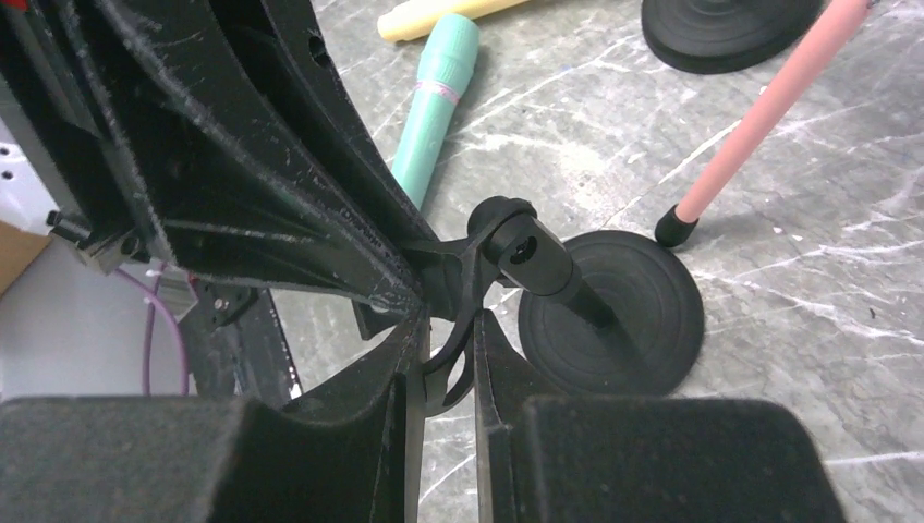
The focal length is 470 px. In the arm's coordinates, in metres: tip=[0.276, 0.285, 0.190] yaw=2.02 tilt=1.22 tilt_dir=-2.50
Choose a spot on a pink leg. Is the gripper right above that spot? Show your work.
Pink leg: pixel (790, 89)
Where the gripper would land: (590, 363)
Gap right in the picture ≈ 0.116 m
Gap up in the picture ≈ 0.101 m
Picture right, in the arm's axes = (cos(yaw), sin(yaw)) = (cos(2.02), sin(2.02)) = (-0.434, 0.901)
Picture up, in the arm's axes = (-sin(yaw), cos(yaw)) = (-0.901, -0.434)
Move = gap right × picture right + gap up × picture up = 0.116 × (-0.434, 0.901) + 0.101 × (-0.901, -0.434) = (-0.141, 0.061) m
Target = tip + move = (0.276, 0.285) + (-0.141, 0.061) = (0.135, 0.346) m
Distance to move = √((-0.141)² + 0.061²) = 0.154 m
Lined up (within 0.02 m)? 0.154 ≥ 0.02, so no
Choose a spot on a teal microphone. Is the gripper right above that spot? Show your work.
Teal microphone: pixel (450, 49)
Where the gripper would land: (590, 363)
Gap right in the picture ≈ -0.084 m
Gap up in the picture ≈ 0.247 m
Picture right, in the arm's axes = (cos(yaw), sin(yaw)) = (cos(2.02), sin(2.02)) = (-0.434, 0.901)
Picture up, in the arm's axes = (-sin(yaw), cos(yaw)) = (-0.901, -0.434)
Move = gap right × picture right + gap up × picture up = -0.084 × (-0.434, 0.901) + 0.247 × (-0.901, -0.434) = (-0.186, -0.183) m
Target = tip + move = (0.276, 0.285) + (-0.186, -0.183) = (0.090, 0.102) m
Distance to move = √((-0.186)² + (-0.183)²) = 0.261 m
Lined up (within 0.02 m)? 0.261 ≥ 0.02, so no
